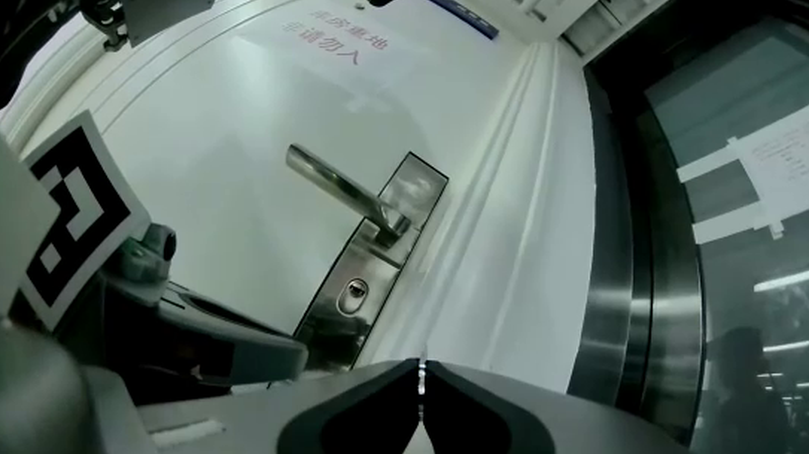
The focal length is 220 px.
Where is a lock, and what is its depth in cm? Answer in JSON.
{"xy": [353, 293], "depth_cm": 22.2}
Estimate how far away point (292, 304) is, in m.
0.205
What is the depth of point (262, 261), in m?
0.200
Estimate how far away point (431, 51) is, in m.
0.386
